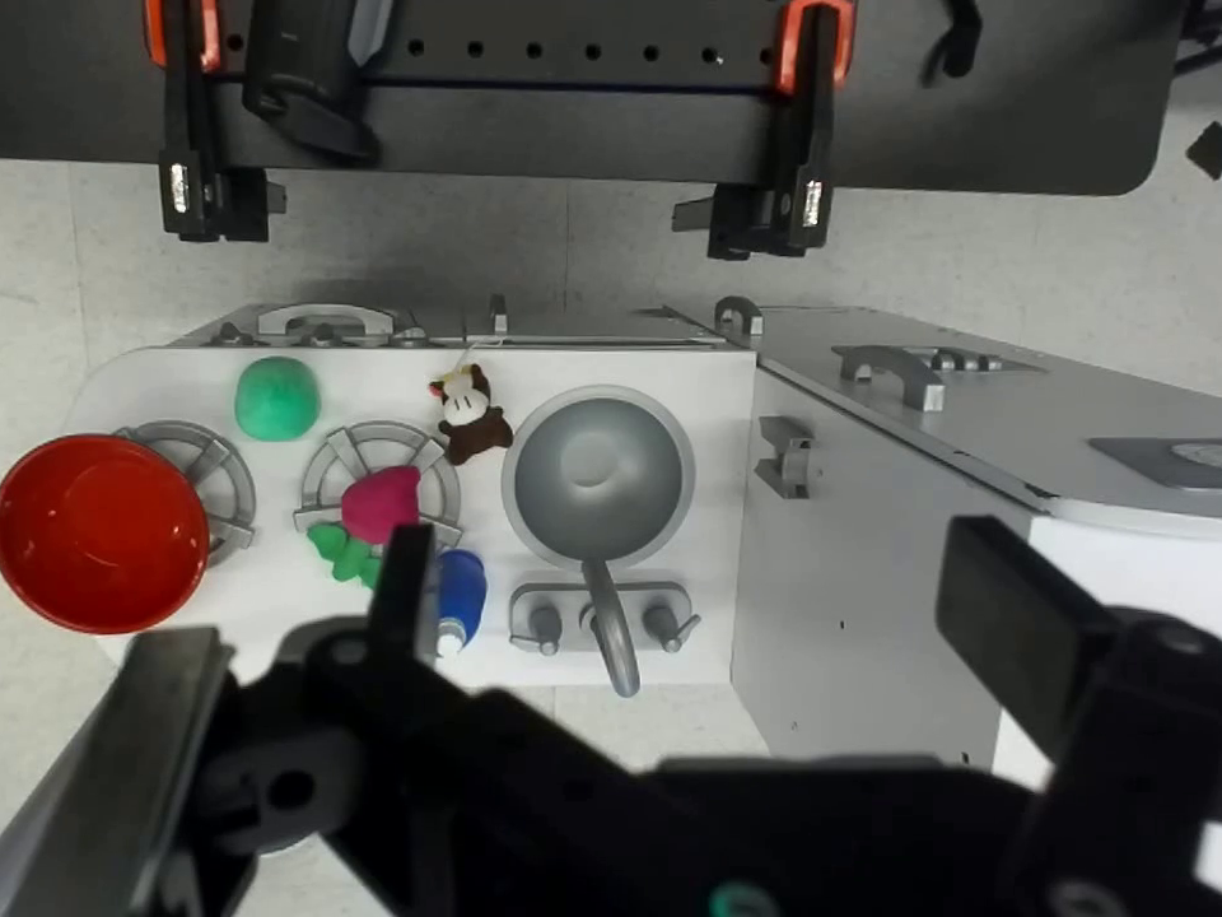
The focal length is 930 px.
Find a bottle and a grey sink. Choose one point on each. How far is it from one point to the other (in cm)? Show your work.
Bottle: pixel (462, 595), depth ≈ 76.5 cm
Grey sink: pixel (600, 479), depth ≈ 81.4 cm
Offset in the image plane ≈ 15.0 cm
Depth offset = 81.4 - 76.5 = 4.9 cm
Straight-line distance = √(offset in the image plane² + depth offset²) = √(15.0² + 4.9²) = 15.8 cm
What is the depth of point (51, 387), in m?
1.171
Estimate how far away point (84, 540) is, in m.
0.747
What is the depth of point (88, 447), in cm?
69.4
